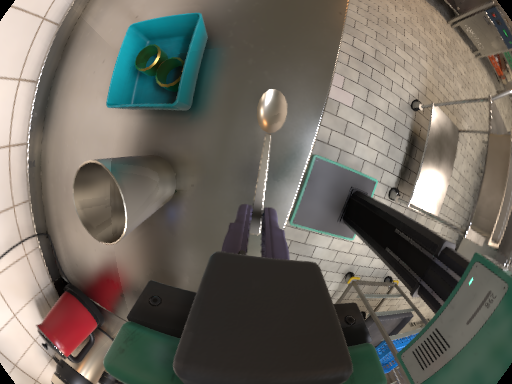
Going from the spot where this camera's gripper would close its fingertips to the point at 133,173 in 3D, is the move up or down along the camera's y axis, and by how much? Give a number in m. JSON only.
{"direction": "up", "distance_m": 0.038}

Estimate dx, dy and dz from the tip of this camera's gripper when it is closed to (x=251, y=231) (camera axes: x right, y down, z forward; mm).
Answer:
(-5, 16, 0)

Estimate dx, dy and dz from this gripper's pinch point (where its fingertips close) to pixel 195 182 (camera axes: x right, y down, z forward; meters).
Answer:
(-0.085, -0.033, 0.080)

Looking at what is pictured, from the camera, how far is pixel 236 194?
25.1 cm

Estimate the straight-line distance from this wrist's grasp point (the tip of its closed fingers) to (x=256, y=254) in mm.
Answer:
131

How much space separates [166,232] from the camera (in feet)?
0.878

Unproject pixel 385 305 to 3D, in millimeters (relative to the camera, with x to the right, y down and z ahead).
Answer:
(1494, 1309, 1487)

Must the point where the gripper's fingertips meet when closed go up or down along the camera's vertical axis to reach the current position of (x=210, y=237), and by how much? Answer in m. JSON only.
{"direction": "down", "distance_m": 0.048}

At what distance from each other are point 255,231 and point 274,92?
130 millimetres

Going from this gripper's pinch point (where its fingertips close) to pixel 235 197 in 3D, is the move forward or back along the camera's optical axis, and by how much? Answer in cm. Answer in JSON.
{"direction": "forward", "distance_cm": 8.5}

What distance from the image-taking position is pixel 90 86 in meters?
0.205

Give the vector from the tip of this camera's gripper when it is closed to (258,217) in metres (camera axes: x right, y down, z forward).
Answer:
(0.001, 0.003, -0.001)

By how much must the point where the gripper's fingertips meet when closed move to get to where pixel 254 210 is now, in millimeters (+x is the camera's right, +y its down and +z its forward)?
(-2, -4, -1)

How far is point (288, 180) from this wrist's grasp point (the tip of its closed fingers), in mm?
96

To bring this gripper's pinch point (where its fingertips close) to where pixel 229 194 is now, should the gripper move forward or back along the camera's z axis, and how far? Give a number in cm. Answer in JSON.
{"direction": "forward", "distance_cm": 8.4}

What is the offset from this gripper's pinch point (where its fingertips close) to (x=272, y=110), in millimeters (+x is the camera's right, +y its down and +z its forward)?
(14, -95, -8)

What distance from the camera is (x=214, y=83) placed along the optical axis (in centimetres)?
21.5

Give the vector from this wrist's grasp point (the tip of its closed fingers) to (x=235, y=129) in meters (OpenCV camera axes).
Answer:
(-0.027, -0.101, 0.063)
